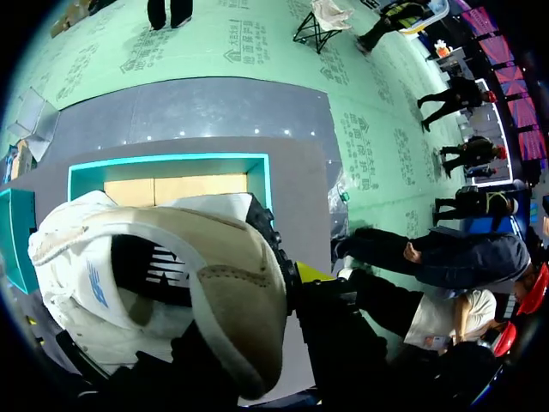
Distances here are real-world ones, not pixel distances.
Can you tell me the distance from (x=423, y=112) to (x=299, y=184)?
3811 mm

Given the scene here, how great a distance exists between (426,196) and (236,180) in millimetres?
2960

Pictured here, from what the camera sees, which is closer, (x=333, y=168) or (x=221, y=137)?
(x=221, y=137)

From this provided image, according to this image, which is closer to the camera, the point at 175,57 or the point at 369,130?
the point at 175,57

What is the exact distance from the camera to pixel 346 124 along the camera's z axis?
1544 mm

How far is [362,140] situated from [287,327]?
171.0 centimetres

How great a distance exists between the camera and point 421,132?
2243 mm

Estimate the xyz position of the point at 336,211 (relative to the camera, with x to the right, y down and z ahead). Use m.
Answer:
(0.472, 0.113, 1.423)

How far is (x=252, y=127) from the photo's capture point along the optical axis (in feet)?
4.003

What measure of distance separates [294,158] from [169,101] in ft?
3.786

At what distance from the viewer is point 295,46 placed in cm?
141.7

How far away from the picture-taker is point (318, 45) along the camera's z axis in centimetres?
146.4

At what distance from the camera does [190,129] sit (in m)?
1.070

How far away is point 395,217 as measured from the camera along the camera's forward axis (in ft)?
5.778

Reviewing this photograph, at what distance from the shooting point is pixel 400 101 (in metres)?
2.051

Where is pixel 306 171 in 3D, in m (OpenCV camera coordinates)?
(0.073, -0.069, 0.468)

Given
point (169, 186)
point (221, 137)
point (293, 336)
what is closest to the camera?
point (169, 186)

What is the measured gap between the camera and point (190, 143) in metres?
0.360

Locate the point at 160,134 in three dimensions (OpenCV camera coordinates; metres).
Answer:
(-0.798, -0.430, 0.995)

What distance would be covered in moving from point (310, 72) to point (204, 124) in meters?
1.141

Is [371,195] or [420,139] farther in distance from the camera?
[420,139]

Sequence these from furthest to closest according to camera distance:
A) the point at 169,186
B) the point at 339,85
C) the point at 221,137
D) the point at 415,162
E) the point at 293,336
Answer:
the point at 415,162, the point at 339,85, the point at 293,336, the point at 221,137, the point at 169,186

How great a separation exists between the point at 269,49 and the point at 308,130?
0.938 m
